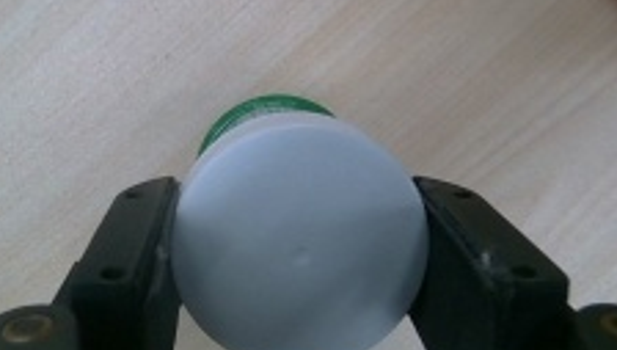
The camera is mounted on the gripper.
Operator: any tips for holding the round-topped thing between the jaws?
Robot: Keep a steady, moderate squeeze from both sides so it doesn't slip or get crushed.
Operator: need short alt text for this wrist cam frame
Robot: Gripper around a white-capped container, green behind
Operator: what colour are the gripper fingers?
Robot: The gripper fingers are black.
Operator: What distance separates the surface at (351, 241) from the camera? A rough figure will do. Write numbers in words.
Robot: nine centimetres
